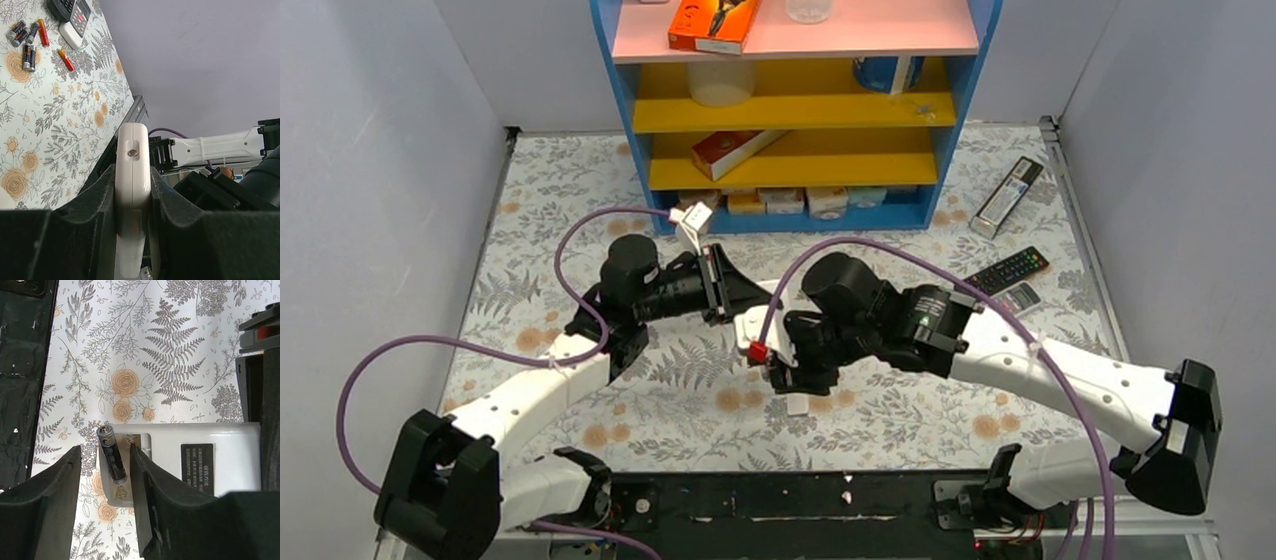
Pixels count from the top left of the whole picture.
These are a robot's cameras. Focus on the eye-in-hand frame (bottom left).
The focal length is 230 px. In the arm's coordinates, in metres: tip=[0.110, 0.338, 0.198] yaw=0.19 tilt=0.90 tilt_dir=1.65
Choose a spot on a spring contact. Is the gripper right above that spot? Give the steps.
Spring contact: at (135, 441)
Going straight down, the gripper lands at: (105, 450)
Gap right in the picture ~ 0.017 m
Gap up in the picture ~ 0.007 m
Picture right, in the arm's axes = (cos(yaw), sin(yaw)) = (cos(0.19), sin(0.19)) = (0.982, 0.189)
Picture up, in the arm's axes = (-sin(yaw), cos(yaw)) = (-0.189, 0.982)
Move = gap right * picture right + gap up * picture up = 0.017 * (0.982, 0.189) + 0.007 * (-0.189, 0.982) = (0.015, 0.010) m
New position = tip + move = (0.110, 0.338) + (0.015, 0.010) = (0.125, 0.348) m
Distance to move = sqrt(0.015**2 + 0.010**2) = 0.018 m
Lined up (within 0.02 m)? 0.018 < 0.02, so yes
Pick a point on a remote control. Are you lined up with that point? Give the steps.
Remote control: at (196, 456)
Going straight down, the gripper lands at: (105, 450)
Gap right in the picture ~ 0.047 m
Gap up in the picture ~ -0.001 m
Picture right, in the arm's axes = (cos(yaw), sin(yaw)) = (cos(0.19), sin(0.19)) = (0.982, 0.189)
Picture up, in the arm's axes = (-sin(yaw), cos(yaw)) = (-0.189, 0.982)
Move = gap right * picture right + gap up * picture up = 0.047 * (0.982, 0.189) + (-0.001) * (-0.189, 0.982) = (0.046, 0.008) m
New position = tip + move = (0.110, 0.338) + (0.046, 0.008) = (0.156, 0.346) m
Distance to move = sqrt(0.046**2 + 0.008**2) = 0.047 m
Lined up (within 0.02 m)? 0.047 >= 0.02, so no
